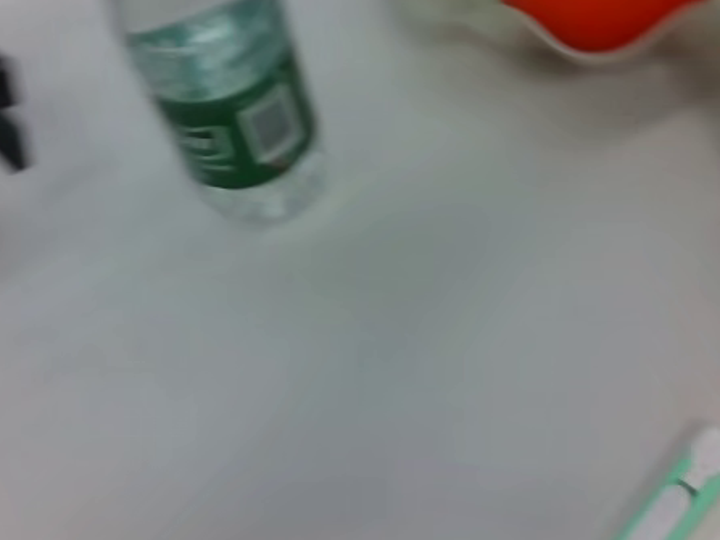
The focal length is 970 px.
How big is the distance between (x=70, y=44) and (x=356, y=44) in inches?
5.93

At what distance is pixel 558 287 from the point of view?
0.368 m

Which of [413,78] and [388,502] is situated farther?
[413,78]

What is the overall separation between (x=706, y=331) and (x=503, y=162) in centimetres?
10.5

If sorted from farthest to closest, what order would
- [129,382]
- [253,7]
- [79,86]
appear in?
1. [79,86]
2. [129,382]
3. [253,7]

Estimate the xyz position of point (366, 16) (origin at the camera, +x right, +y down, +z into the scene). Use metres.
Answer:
(0.003, -0.121, 0.462)

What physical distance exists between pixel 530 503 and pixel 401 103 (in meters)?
0.185

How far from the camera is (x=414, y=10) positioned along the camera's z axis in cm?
45.6

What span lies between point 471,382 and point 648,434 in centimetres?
6.2

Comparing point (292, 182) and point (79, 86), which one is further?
point (79, 86)

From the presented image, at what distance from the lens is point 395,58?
444mm

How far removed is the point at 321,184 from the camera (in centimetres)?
41.3

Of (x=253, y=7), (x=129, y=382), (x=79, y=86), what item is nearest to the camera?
(x=253, y=7)

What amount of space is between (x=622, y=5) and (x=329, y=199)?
0.455 feet

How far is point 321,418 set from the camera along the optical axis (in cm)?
35.8

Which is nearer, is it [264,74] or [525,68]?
[264,74]

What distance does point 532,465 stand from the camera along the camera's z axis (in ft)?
1.099

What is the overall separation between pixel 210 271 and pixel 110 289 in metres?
0.043

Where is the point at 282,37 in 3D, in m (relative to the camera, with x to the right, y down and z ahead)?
(-0.028, -0.084, 0.350)

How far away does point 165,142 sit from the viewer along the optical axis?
443 millimetres

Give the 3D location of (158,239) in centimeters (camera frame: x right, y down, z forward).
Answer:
(-8.6, -1.3, 41.5)

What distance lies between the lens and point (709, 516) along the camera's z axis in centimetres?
31.7

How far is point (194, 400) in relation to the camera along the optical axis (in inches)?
14.66
